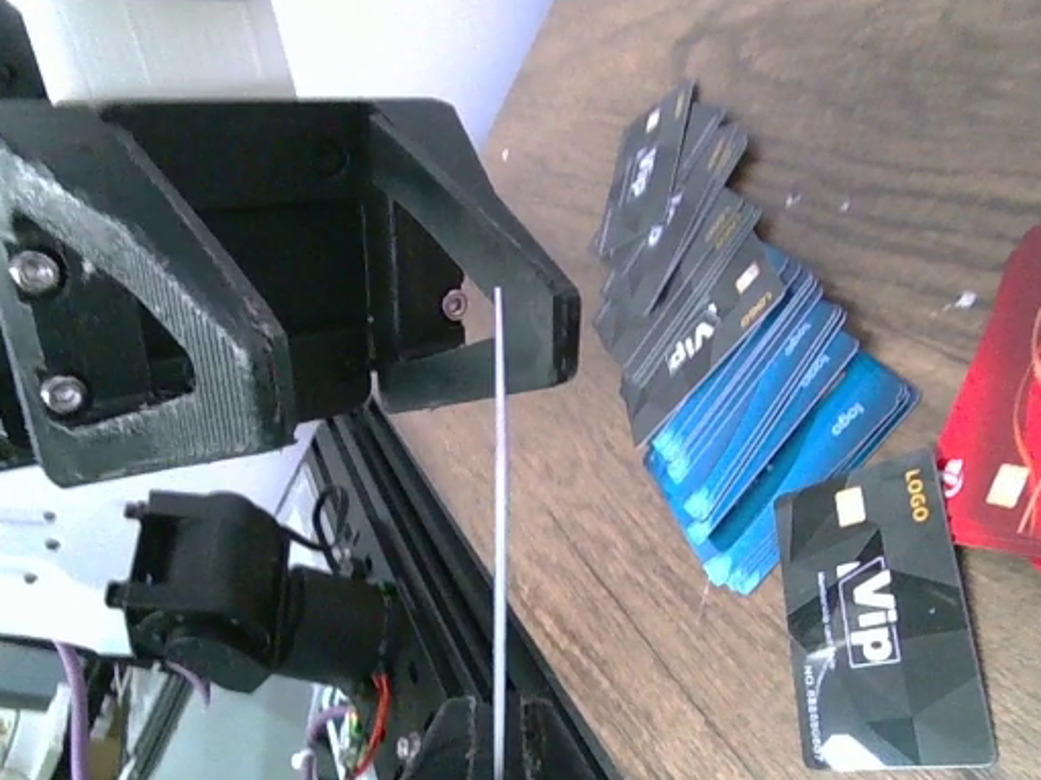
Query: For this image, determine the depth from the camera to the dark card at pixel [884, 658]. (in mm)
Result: 221 mm.
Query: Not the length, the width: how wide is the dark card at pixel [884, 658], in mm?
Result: 52 mm.
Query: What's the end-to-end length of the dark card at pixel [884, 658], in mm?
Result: 85 mm.
